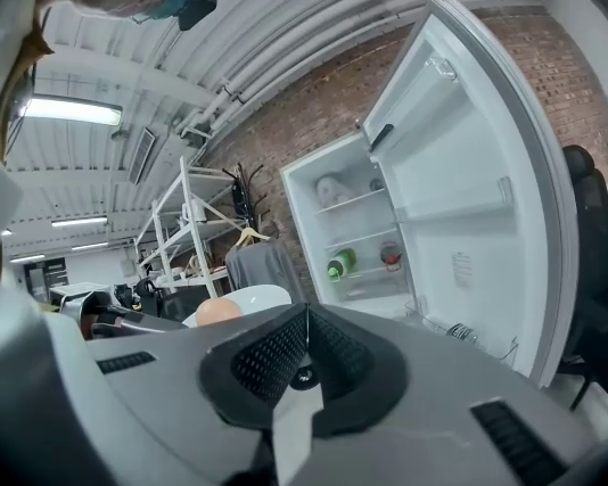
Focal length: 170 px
Prompt: Need the camera-distance difference: pixel 220,161 minus pixel 215,73. (in centimetres) Tell me briefly.
Response: Something like 83.0 centimeters.

Prompt: What depth would a depth sensor at the camera report for pixel 378,256, in centimetres? Answer in a sentence.
Response: It's roughly 105.5 centimeters from the lens.

Prompt: Pixel 448,245 and pixel 220,161: distance, in centimetres? Tell me briefly.
Response: Best guess: 227.2 centimeters.

Prompt: Compute the depth of pixel 238,123 in camera coordinates. (in centimetres) Answer in a sentence.
Response: The camera is 160.3 centimeters from pixel 238,123.

